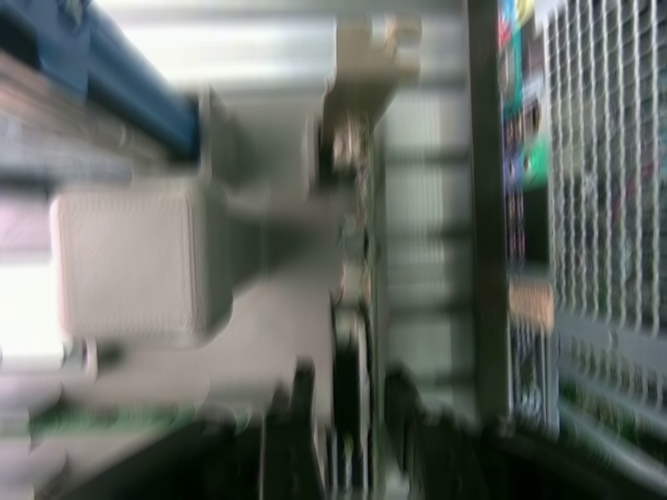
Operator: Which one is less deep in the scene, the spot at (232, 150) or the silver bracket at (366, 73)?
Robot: the silver bracket at (366, 73)
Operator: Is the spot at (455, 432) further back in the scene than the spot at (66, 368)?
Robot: no
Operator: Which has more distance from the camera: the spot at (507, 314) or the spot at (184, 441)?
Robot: the spot at (507, 314)
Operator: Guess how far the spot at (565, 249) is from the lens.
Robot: approximately 6.1 inches
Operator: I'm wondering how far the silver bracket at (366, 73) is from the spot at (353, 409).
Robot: approximately 4.1 inches
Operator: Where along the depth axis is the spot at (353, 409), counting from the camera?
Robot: approximately 5.4 inches
